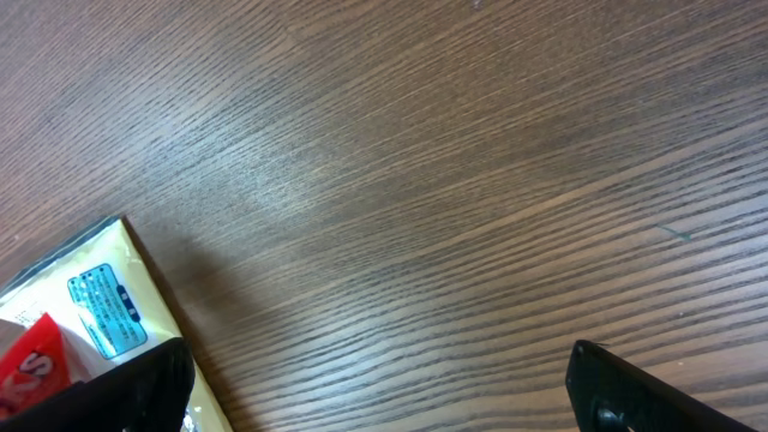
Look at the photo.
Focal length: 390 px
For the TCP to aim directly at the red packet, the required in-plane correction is 220 millimeters to the left and 117 millimeters down.
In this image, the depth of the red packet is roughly 244 millimeters.
